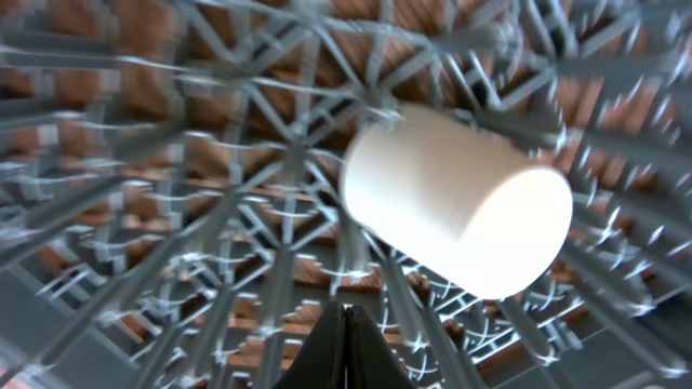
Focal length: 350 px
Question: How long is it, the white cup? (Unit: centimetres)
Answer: 10.4cm.

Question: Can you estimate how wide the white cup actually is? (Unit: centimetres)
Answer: 6.0cm.

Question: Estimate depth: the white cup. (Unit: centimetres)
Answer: 13.2cm.

